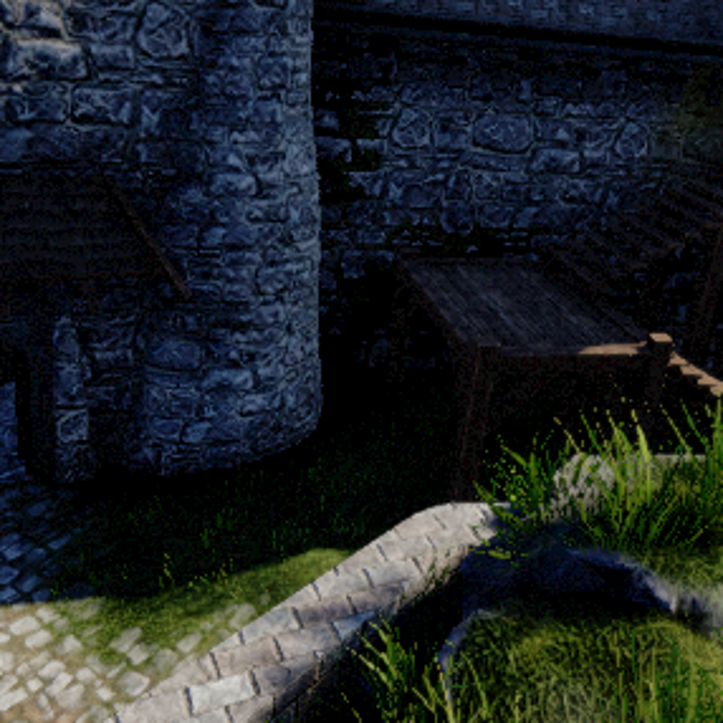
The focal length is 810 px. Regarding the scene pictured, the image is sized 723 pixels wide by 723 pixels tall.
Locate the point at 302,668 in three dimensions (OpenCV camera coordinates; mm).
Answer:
(-330, 1708, 4932)

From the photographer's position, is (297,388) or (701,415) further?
(701,415)

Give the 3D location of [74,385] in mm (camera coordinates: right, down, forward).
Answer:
(-4637, 289, 13423)

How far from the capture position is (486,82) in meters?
15.4

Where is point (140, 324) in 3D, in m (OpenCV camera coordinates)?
(-3.66, -0.70, 13.60)

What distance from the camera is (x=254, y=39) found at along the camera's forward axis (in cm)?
1182

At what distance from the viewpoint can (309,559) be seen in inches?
488

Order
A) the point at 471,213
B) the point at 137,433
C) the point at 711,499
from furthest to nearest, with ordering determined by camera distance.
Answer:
the point at 471,213, the point at 137,433, the point at 711,499

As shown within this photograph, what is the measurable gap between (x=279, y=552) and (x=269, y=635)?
24.2ft

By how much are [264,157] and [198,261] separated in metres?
1.98

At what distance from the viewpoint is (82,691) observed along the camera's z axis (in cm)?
1066

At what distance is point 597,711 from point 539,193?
13954 mm

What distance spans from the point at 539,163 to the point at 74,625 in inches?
468

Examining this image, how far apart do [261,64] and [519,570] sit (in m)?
9.39

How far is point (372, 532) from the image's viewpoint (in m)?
13.1

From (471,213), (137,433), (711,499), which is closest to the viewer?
(711,499)

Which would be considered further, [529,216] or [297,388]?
[529,216]

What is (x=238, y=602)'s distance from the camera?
11877mm

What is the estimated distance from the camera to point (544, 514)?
5.35m

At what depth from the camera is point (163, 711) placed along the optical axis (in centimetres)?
461

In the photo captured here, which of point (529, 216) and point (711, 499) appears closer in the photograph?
point (711, 499)

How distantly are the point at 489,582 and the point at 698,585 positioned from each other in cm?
119

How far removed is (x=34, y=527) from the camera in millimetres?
13078
